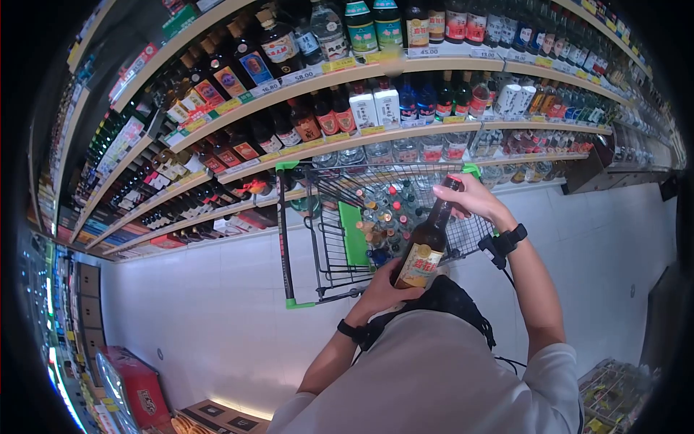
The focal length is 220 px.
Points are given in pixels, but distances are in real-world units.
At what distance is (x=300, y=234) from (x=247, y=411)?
73.50 inches

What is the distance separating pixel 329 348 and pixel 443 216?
34.3 cm

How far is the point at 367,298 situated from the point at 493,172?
1296 mm

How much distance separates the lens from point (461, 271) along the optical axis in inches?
54.54

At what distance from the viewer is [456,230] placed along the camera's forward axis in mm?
1050

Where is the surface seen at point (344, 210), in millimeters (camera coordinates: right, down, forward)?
(-49, -71, 938)

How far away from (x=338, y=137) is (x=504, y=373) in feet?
2.775

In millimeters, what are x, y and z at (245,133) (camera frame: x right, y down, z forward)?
(-431, -362, 736)

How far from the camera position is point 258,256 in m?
1.796

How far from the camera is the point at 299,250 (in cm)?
152.8

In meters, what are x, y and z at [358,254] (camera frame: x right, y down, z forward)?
(0.007, 0.111, 0.914)

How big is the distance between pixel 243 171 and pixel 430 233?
88.6cm

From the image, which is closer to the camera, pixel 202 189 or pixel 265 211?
pixel 202 189

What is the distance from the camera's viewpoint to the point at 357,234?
952 mm

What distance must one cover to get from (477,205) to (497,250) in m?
0.103

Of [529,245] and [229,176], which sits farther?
[229,176]

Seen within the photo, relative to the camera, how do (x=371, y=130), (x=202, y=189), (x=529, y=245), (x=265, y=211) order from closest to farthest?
(x=529, y=245) < (x=371, y=130) < (x=202, y=189) < (x=265, y=211)

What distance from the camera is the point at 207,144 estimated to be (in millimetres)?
767

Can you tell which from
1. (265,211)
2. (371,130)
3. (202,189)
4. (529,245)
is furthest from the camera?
(265,211)

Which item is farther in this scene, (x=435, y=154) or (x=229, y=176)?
(x=435, y=154)

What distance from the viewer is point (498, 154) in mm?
1034

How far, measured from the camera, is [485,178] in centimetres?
125.8

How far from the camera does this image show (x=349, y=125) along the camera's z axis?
2.511 ft
